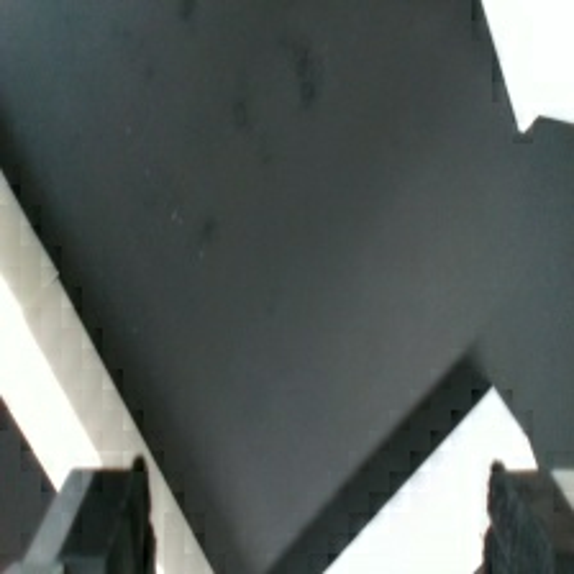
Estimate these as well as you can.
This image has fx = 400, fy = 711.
Prompt: Compute the depth of the spot at pixel (152, 308) in camera coordinates. Give it in m.
Response: 0.19 m.

Prompt: Compute the depth of the spot at pixel (11, 498) in camera coordinates. Give it in m.
Response: 0.20 m.

Prompt: Compute the depth of the spot at pixel (498, 57) in camera coordinates. Give it in m.
Response: 0.18 m.

Prompt: Compute the depth of the spot at pixel (311, 90) in camera coordinates. Give it in m.
Response: 0.18 m.

Prompt: Compute the depth of the spot at pixel (398, 147) in camera coordinates. Give it in m.
Response: 0.19 m.

